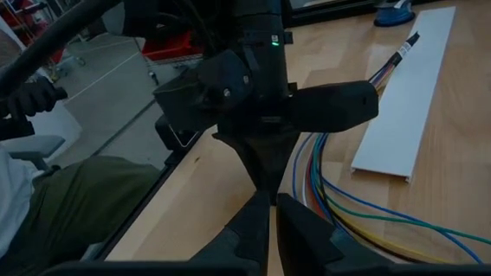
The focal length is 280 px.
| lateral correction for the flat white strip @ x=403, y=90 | right |
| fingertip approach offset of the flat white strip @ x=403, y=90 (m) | 0.242 |
